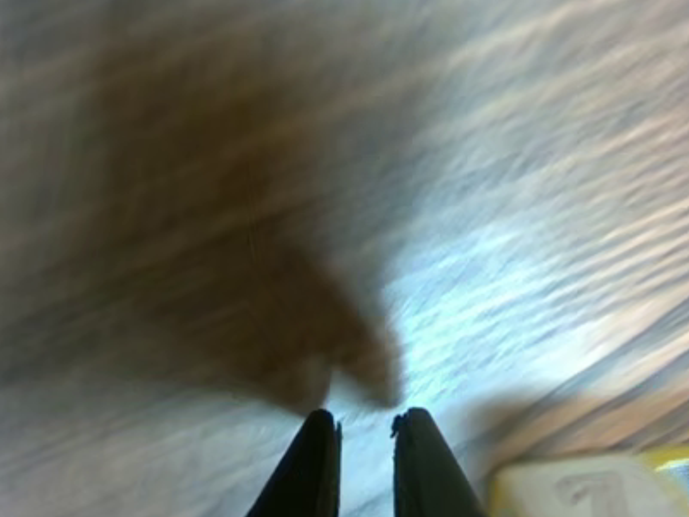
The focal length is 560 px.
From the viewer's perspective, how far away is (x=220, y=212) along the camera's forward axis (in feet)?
0.283

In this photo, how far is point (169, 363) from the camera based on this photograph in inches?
3.76

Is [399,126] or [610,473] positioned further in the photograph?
[610,473]

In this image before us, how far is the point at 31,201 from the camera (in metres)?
0.082

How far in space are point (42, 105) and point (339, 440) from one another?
2.72 inches

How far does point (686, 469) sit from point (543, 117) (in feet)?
0.268

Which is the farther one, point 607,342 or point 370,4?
point 607,342

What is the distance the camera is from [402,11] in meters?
0.078

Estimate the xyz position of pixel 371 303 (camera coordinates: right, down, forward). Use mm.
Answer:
(5, 8, 96)

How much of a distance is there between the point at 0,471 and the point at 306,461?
0.204ft

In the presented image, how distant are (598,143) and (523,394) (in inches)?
1.93

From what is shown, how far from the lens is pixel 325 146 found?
3.31 inches

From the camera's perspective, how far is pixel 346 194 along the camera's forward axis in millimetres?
88

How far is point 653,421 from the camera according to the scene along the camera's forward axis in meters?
0.115

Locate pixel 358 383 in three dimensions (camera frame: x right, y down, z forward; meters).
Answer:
(0.003, 0.023, 0.102)

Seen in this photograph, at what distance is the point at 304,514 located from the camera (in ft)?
0.205

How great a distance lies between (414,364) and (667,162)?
0.056 metres

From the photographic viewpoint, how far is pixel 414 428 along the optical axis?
0.276 feet

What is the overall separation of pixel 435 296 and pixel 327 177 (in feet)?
0.093

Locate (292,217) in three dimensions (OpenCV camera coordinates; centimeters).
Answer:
(-0.8, -0.7, 8.8)
